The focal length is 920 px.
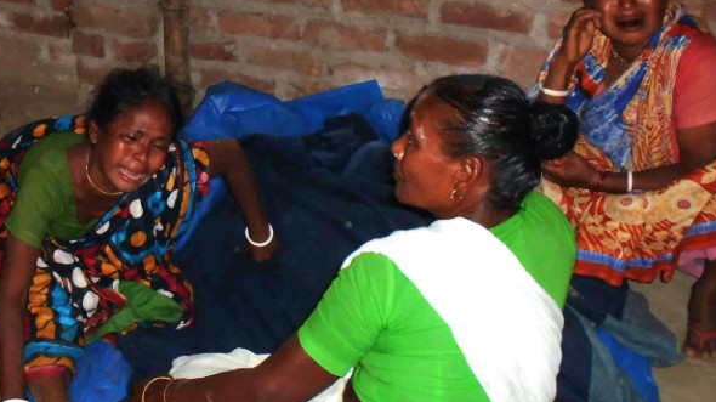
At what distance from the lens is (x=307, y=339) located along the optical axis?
1.58m

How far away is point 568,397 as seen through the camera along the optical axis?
237cm

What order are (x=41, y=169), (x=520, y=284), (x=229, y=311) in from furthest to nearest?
(x=229, y=311) → (x=41, y=169) → (x=520, y=284)

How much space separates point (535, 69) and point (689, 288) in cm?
91

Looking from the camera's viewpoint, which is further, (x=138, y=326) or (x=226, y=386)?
(x=138, y=326)

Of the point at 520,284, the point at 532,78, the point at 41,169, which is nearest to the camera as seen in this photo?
the point at 520,284

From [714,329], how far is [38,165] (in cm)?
191

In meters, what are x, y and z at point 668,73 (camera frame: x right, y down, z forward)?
(0.87, -0.36, 2.60)

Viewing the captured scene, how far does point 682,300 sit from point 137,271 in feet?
5.45

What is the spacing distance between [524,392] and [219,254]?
144 centimetres

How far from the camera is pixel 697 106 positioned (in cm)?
255

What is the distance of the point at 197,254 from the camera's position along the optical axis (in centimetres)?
289

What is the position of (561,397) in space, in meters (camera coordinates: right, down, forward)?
(0.52, 0.50, 2.37)

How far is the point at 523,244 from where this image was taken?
1.63 m

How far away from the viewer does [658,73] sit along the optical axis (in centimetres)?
263

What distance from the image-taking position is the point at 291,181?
3.09 m

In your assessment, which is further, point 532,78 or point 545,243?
point 532,78

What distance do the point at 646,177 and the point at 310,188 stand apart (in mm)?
1054

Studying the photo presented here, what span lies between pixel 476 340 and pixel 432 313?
90 millimetres

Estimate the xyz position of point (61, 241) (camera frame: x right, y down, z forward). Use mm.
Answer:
(-792, 107, 2449)

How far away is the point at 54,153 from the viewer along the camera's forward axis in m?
2.27

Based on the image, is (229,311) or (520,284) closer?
(520,284)

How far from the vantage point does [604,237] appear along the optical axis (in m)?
2.71
